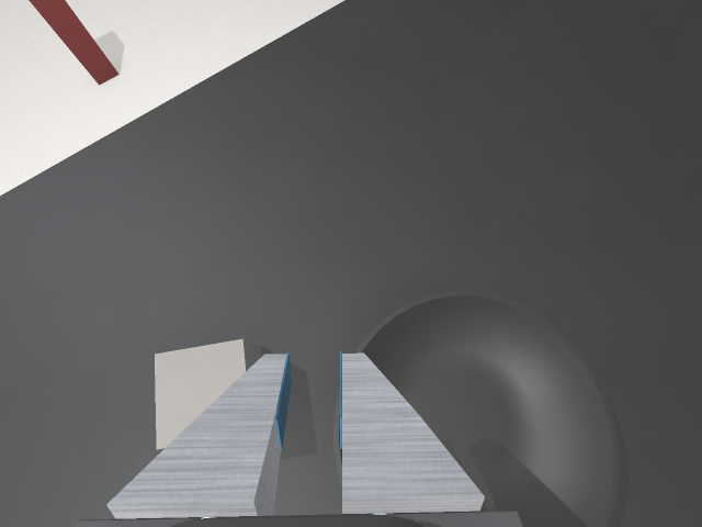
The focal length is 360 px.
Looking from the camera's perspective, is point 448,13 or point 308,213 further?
point 448,13

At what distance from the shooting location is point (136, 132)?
290 mm

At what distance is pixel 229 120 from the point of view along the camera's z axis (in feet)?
0.970

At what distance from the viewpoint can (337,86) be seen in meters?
0.309

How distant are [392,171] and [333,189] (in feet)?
0.159

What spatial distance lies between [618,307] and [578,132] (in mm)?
148

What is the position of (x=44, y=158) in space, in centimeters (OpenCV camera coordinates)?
(-112.4, -38.4, 133.0)

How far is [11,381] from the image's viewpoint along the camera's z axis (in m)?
0.233

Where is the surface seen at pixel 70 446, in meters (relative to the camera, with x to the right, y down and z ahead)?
(-0.172, 0.112, 0.223)

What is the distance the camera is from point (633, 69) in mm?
325

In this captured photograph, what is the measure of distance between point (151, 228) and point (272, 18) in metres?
1.666

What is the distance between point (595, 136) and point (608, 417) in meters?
0.224

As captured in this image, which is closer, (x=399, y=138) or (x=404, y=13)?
(x=399, y=138)

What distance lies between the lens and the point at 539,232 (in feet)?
0.904

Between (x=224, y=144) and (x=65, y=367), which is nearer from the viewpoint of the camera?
(x=65, y=367)

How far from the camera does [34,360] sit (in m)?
0.237

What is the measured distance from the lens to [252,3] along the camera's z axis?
1.582 metres

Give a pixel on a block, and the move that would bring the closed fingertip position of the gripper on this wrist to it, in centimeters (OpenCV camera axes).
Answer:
(195, 382), offset (-6.9, 2.6, 6.2)
